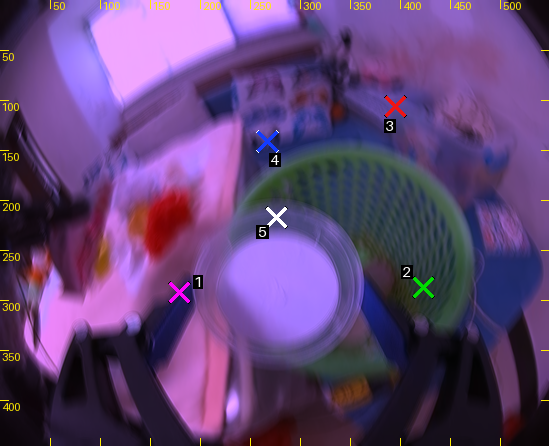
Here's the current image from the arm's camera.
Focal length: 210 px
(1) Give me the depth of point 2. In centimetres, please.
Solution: It's about 22.1cm away.
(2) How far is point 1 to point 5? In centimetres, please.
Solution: Close to 6.6cm.
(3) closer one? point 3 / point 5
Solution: Point 5.
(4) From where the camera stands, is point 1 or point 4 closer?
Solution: Pretty sure it's point 1.
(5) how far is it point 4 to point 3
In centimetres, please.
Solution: Approximately 69.8cm.
